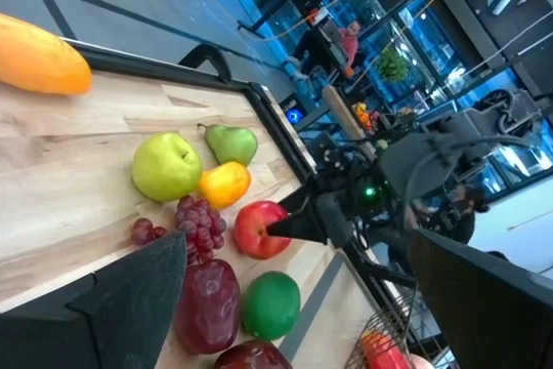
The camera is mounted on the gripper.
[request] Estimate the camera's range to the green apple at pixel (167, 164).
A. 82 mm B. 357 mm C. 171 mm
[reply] B
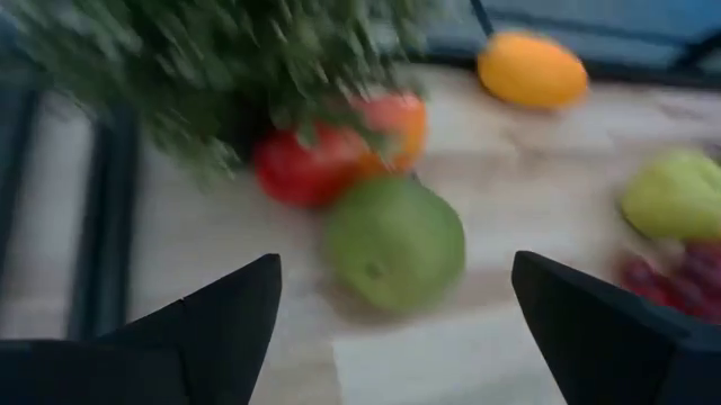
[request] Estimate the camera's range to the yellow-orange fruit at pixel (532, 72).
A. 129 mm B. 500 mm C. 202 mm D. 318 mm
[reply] D
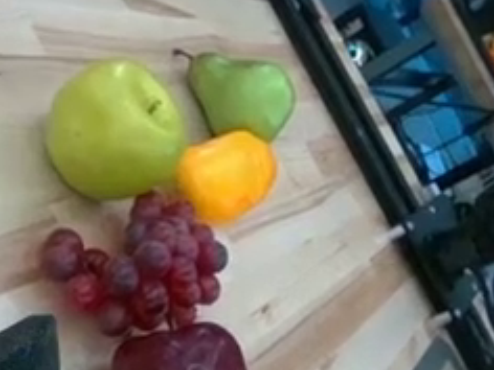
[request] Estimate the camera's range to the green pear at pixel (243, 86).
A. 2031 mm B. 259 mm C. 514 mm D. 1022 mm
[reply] C
